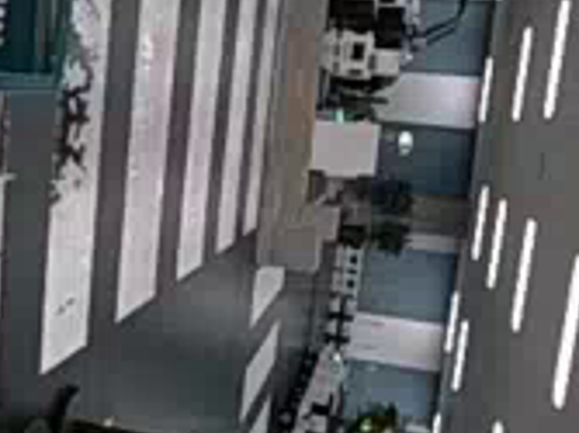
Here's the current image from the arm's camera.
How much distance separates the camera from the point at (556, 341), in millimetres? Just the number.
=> 6951
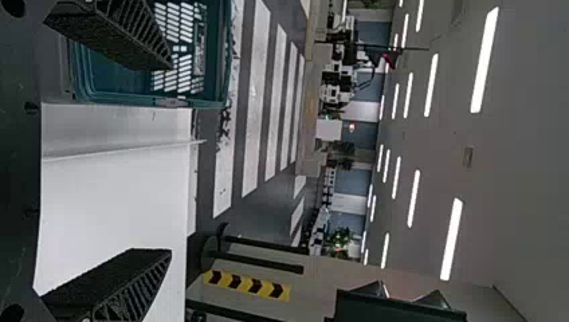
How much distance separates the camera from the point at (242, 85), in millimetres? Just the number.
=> 3006
